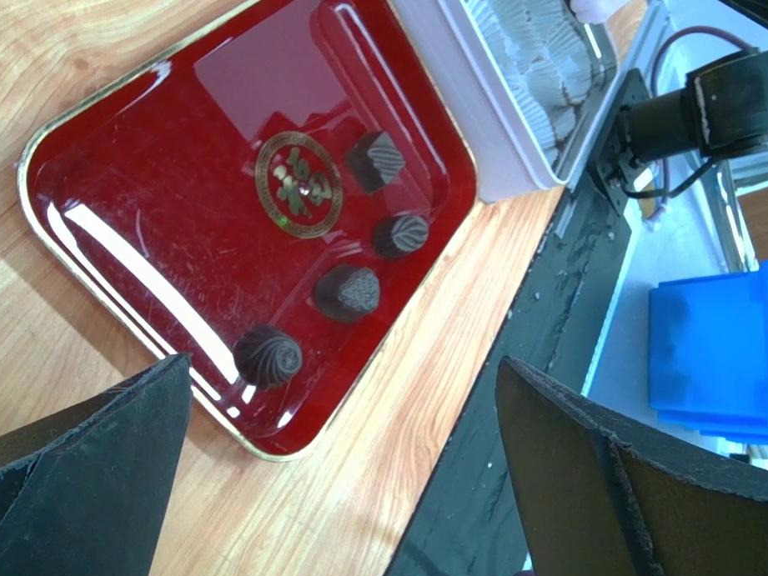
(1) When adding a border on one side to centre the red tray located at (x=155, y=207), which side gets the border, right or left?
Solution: left
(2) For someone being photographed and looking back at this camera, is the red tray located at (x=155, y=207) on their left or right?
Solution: right
